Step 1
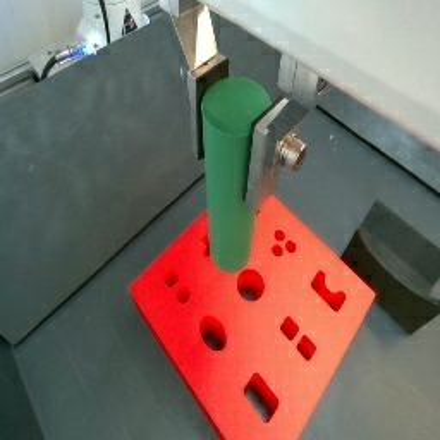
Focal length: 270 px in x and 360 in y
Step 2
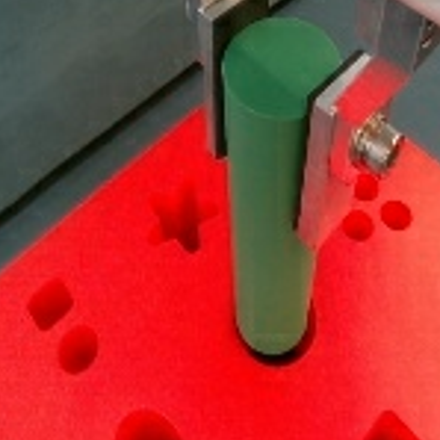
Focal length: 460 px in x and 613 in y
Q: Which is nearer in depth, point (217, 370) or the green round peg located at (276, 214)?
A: The green round peg located at (276, 214).
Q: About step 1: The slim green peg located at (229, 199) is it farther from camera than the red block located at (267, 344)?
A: No.
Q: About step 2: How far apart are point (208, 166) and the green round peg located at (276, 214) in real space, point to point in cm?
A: 12 centimetres.
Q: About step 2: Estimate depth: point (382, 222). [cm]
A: 22 centimetres.
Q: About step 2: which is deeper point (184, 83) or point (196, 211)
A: Point (184, 83).
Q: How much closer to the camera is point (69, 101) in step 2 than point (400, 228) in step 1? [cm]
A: 9 centimetres.
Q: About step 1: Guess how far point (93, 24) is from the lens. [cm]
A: 65 centimetres.
